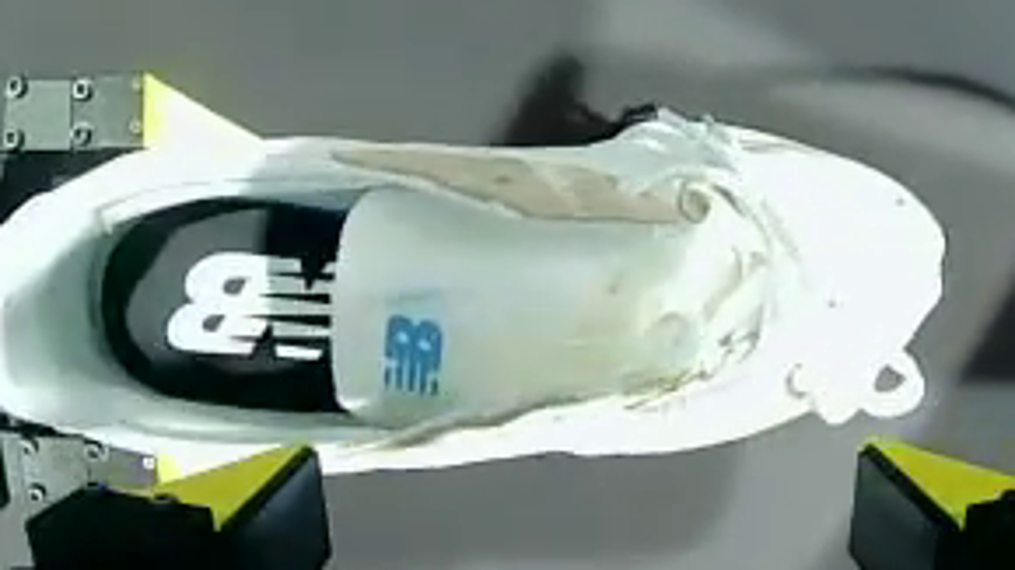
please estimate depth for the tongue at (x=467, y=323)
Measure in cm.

~16.3 cm

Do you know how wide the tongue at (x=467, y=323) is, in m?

~0.045 m

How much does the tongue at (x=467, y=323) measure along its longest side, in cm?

~8.7 cm

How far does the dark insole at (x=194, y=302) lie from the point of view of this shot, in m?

~0.184 m

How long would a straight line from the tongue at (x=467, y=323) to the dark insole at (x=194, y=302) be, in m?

~0.085 m

